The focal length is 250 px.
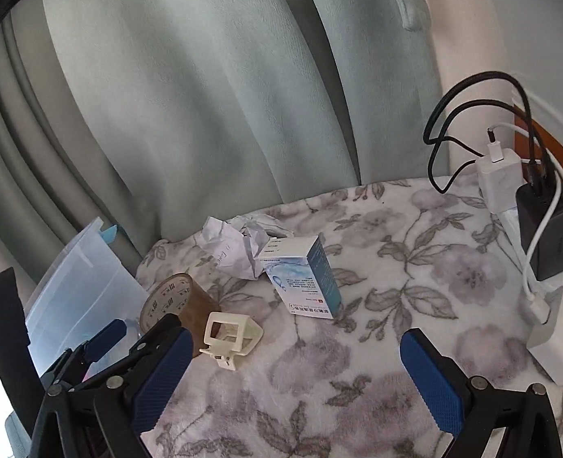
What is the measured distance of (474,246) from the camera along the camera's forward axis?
0.601 ft

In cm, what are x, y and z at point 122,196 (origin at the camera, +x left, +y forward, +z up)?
(30.5, 40.6, 7.0)

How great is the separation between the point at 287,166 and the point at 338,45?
163 millimetres

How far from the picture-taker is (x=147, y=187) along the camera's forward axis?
38.5 cm

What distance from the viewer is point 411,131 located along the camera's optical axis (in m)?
0.254

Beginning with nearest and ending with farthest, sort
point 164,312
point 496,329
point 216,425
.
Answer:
1. point 496,329
2. point 216,425
3. point 164,312

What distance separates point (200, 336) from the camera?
0.231 m

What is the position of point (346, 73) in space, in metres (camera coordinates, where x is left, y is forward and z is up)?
(-0.063, 0.214, 0.162)

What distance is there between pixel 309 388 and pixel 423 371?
0.112 m

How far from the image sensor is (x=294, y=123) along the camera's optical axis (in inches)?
10.37

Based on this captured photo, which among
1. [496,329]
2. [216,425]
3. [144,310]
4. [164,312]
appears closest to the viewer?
[496,329]

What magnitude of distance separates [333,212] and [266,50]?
212 mm

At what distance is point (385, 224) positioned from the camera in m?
0.262

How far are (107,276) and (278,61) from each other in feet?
0.930

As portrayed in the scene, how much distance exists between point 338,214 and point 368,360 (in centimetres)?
19.3

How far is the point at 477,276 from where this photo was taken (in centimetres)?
16.1

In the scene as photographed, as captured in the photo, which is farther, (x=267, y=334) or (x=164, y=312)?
(x=164, y=312)

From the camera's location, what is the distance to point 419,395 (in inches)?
4.65

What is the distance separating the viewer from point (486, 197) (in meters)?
0.177

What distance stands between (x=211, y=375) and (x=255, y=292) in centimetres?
10.2

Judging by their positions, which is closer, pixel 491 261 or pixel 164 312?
pixel 491 261

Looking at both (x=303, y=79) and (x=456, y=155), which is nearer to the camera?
(x=303, y=79)

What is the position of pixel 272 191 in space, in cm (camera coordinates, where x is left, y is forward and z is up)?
(1.4, 35.8, 5.3)
